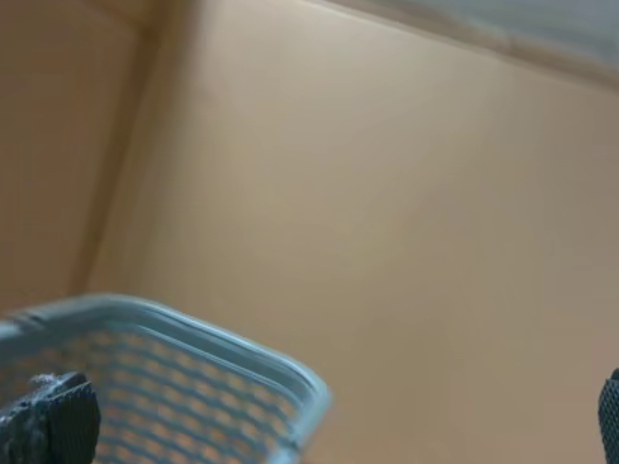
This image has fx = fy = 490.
Guess how far the point at <67, 161> is from the lens. [mm] Roughly is fine.
732 millimetres

Guess how far the point at <106, 439> is from the lens. [mm] Roughly is fine.
616 millimetres

Guess how far the point at <425, 413> is from the lens. [mm] Roughly is fine.
761 millimetres

Guess how far the point at <481, 276> is from the lens. [mm] Roughly is fine.
726 millimetres

